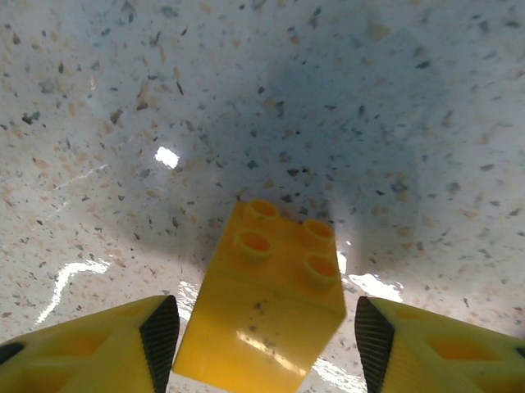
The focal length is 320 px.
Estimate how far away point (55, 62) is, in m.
0.084
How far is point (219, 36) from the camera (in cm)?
7.6
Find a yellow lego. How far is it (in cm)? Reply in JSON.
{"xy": [268, 310], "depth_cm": 6.8}
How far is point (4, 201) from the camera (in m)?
0.105
